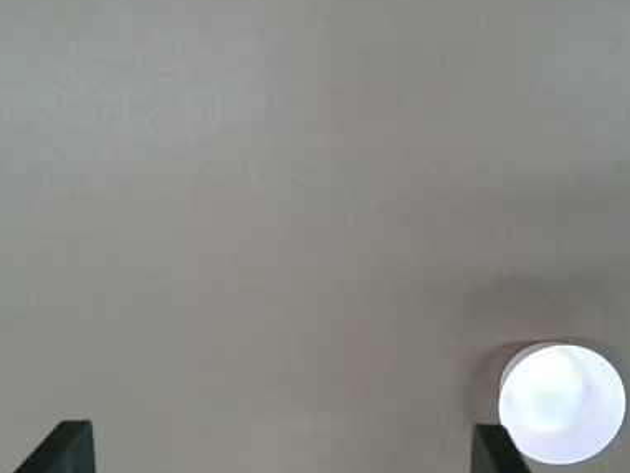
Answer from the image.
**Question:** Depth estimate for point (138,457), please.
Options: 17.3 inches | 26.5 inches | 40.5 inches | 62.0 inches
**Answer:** 26.5 inches

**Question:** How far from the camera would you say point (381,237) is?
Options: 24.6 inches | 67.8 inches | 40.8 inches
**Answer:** 24.6 inches

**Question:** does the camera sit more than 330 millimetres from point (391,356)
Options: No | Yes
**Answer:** Yes

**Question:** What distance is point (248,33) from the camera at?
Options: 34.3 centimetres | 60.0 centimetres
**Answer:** 60.0 centimetres

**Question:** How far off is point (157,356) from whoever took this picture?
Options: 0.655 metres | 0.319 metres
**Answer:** 0.655 metres

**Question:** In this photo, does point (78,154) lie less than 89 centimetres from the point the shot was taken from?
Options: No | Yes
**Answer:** Yes

